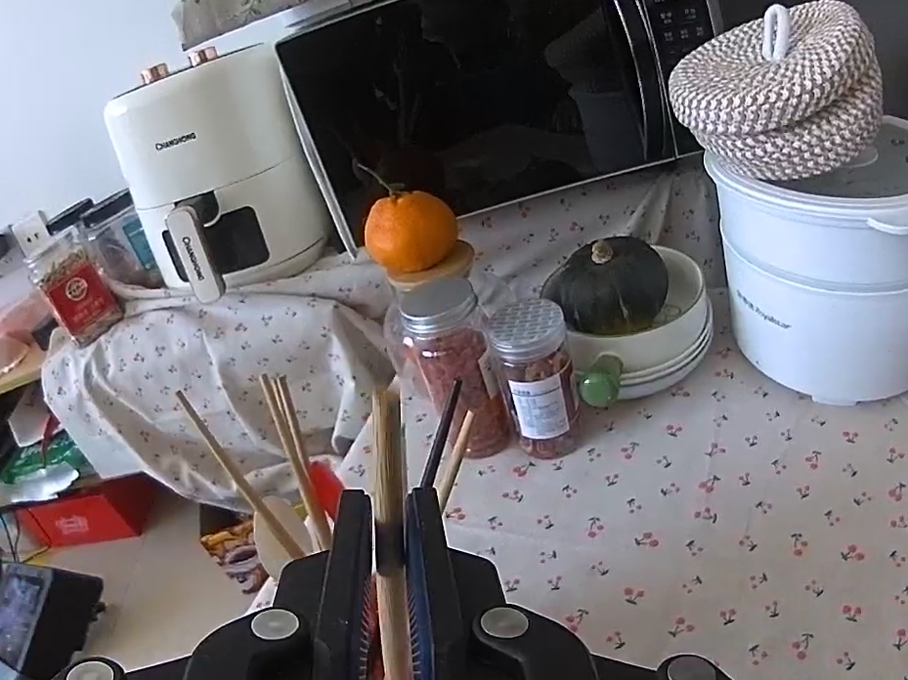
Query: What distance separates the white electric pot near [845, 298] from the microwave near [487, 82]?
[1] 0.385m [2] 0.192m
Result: [1] 0.385m
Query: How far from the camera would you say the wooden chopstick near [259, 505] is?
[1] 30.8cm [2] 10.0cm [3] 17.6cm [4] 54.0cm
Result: [1] 30.8cm
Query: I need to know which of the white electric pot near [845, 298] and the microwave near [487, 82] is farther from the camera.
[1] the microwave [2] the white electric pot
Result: [1] the microwave
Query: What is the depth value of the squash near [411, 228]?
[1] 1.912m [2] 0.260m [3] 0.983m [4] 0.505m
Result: [4] 0.505m
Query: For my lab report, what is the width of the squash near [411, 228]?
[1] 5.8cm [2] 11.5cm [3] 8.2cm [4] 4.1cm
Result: [3] 8.2cm
